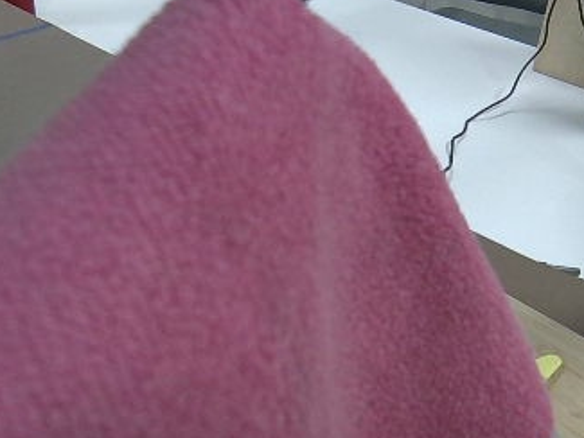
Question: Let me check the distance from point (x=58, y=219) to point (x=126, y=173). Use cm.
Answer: 1.0 cm

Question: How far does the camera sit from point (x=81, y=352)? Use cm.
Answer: 8.6 cm

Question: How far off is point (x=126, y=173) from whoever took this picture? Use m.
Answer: 0.098 m

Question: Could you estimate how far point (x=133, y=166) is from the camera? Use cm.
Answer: 9.9 cm

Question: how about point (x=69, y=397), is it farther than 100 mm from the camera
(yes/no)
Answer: no

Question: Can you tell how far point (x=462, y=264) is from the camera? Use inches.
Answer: 5.9 in

